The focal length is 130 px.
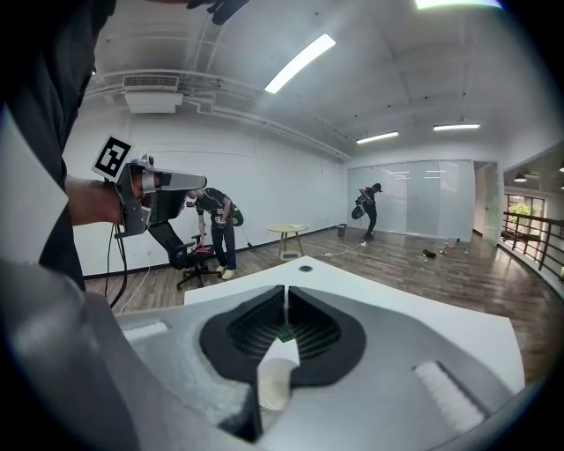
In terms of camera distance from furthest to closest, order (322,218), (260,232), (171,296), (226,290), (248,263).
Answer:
(322,218), (260,232), (248,263), (171,296), (226,290)

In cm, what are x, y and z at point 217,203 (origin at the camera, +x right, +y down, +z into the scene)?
(-91.0, -28.0, 160.6)

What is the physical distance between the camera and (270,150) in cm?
277.1

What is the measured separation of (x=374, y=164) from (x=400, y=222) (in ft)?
6.565

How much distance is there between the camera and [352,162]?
423.8 cm

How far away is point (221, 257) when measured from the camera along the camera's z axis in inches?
71.80

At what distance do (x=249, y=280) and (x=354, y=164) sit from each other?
5.032 meters

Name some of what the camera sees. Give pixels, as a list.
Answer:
- cup (273, 384)

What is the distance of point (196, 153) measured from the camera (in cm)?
191.0

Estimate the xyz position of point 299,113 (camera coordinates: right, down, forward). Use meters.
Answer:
(0.277, -2.670, 2.658)

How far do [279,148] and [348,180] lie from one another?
2.857 metres

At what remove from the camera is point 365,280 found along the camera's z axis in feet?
1.355

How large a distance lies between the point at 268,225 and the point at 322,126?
9.858 ft

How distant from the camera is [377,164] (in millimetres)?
3583

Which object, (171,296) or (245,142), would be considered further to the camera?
(245,142)

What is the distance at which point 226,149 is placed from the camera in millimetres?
2210

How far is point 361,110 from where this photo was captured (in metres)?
2.579

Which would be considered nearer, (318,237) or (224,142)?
(224,142)
